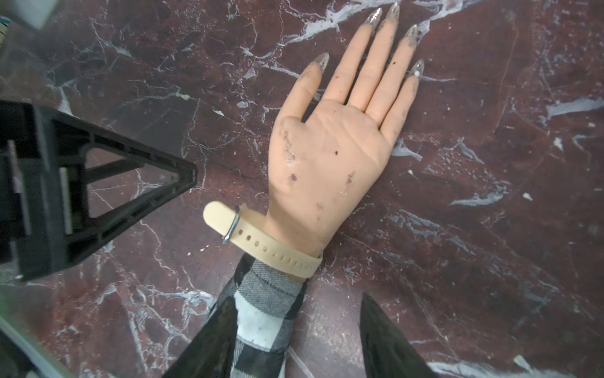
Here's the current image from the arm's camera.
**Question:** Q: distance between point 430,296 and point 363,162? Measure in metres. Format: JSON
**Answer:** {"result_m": 0.104}

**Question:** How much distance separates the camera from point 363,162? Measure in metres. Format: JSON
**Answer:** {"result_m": 0.146}

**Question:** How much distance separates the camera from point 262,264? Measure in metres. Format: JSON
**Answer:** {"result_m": 0.132}

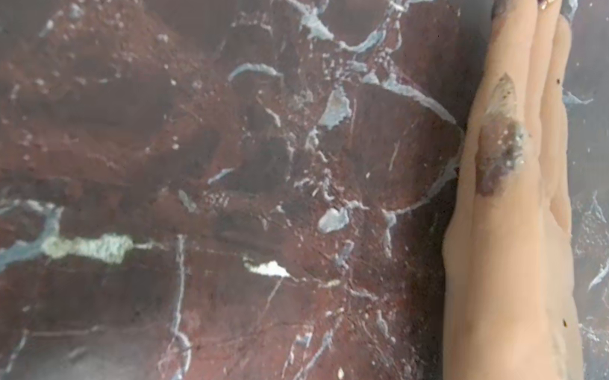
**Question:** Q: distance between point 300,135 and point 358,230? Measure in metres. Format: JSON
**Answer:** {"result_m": 0.039}

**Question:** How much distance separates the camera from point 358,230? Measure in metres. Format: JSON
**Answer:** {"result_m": 0.169}

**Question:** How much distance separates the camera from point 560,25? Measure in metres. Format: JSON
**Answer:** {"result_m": 0.207}

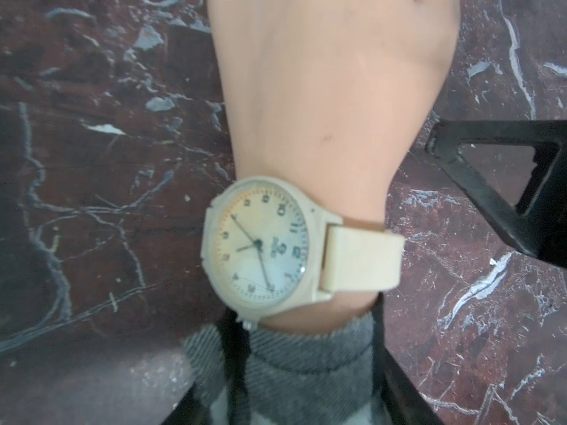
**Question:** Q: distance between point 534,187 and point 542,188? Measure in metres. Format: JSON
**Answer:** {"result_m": 0.003}

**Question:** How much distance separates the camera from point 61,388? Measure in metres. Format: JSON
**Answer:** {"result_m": 0.118}

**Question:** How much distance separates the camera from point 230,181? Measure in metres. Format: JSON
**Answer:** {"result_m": 0.140}

